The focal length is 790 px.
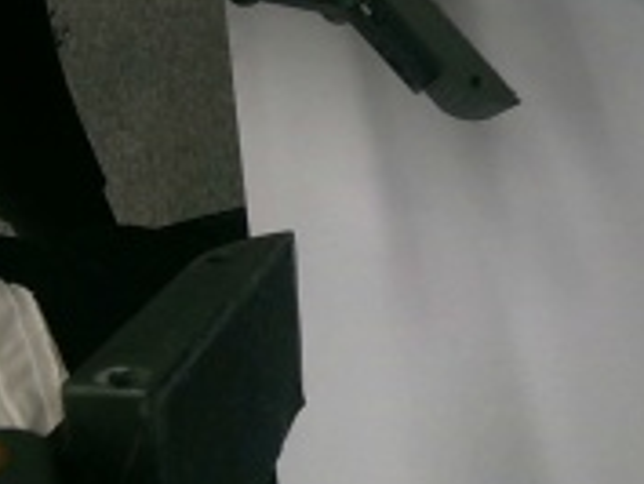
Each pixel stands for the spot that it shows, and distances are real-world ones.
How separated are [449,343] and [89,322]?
0.167 metres

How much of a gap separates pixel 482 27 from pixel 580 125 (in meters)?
0.056

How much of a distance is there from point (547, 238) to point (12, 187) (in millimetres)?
352

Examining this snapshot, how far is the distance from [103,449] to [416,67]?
144 mm

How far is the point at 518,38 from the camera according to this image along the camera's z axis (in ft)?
0.890

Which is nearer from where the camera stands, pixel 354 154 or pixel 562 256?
pixel 562 256

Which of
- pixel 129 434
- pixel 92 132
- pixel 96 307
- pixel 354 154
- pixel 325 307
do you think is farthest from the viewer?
pixel 92 132

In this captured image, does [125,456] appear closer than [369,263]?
Yes

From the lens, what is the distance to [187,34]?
51.81 inches

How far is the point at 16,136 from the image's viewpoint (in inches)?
18.22

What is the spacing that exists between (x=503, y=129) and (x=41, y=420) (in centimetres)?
18.3

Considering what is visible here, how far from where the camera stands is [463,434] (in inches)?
8.25

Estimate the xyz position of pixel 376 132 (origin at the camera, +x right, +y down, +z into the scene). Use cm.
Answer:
(1.9, -3.6, 26.5)

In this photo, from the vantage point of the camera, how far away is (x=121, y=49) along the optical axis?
1.331 metres

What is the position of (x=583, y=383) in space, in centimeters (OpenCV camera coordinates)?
(7.1, 3.9, 20.8)

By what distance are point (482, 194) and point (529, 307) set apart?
1.63 inches

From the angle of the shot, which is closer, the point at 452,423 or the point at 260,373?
the point at 260,373

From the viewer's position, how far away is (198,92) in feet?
4.105

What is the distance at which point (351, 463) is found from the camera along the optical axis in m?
0.214

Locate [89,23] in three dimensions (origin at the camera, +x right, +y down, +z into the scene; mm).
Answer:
(-362, -353, 1373)

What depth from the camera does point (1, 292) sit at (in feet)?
1.054

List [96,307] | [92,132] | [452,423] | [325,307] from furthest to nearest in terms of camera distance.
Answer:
[92,132] > [96,307] > [325,307] > [452,423]

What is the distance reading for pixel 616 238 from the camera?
0.741 feet
